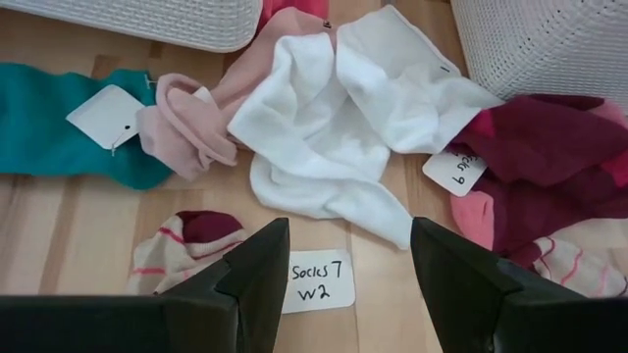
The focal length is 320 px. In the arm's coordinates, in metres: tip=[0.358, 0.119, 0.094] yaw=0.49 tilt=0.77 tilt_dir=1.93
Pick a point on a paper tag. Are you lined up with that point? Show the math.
Paper tag: pixel (321, 287)
Spot straight below the gripper: (315, 268)
Offset right in the picture ~ 0.004 m
Offset up in the picture ~ -0.011 m
Picture right, in the arm's axes = (cos(yaw), sin(yaw)) = (cos(0.49), sin(0.49)) = (0.882, 0.471)
Picture up, in the arm's axes = (-sin(yaw), cos(yaw)) = (-0.471, 0.882)
Move = offset right * picture right + offset up * picture up = 0.004 * (0.882, 0.471) + (-0.011) * (-0.471, 0.882) = (0.009, -0.008) m
New position = tip + move = (0.358, 0.119) + (0.009, -0.008) = (0.367, 0.111) m
Distance to move = sqrt(0.009**2 + (-0.008)**2) = 0.012 m
Lined up (within 0.02 m)? 0.012 < 0.02, so yes
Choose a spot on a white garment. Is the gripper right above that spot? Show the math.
White garment: pixel (363, 102)
Spot straight below the gripper: (315, 268)
Offset right in the picture ~ 0.026 m
Offset up in the picture ~ 0.100 m
Picture right, in the arm's axes = (cos(yaw), sin(yaw)) = (cos(0.49), sin(0.49)) = (0.882, 0.471)
Picture up, in the arm's axes = (-sin(yaw), cos(yaw)) = (-0.471, 0.882)
Move = offset right * picture right + offset up * picture up = 0.026 * (0.882, 0.471) + 0.100 * (-0.471, 0.882) = (-0.024, 0.100) m
New position = tip + move = (0.358, 0.119) + (-0.024, 0.100) = (0.334, 0.219) m
Distance to move = sqrt((-0.024)**2 + 0.100**2) = 0.103 m
Lined up (within 0.02 m)? 0.103 >= 0.02, so no
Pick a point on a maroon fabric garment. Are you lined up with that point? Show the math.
Maroon fabric garment: pixel (552, 148)
Spot straight below the gripper: (315, 268)
Offset right in the picture ~ 0.164 m
Offset up in the picture ~ 0.079 m
Picture right, in the arm's axes = (cos(yaw), sin(yaw)) = (cos(0.49), sin(0.49)) = (0.882, 0.471)
Picture up, in the arm's axes = (-sin(yaw), cos(yaw)) = (-0.471, 0.882)
Move = offset right * picture right + offset up * picture up = 0.164 * (0.882, 0.471) + 0.079 * (-0.471, 0.882) = (0.107, 0.147) m
New position = tip + move = (0.358, 0.119) + (0.107, 0.147) = (0.465, 0.266) m
Distance to move = sqrt(0.107**2 + 0.147**2) = 0.182 m
Lined up (within 0.02 m)? 0.182 >= 0.02, so no
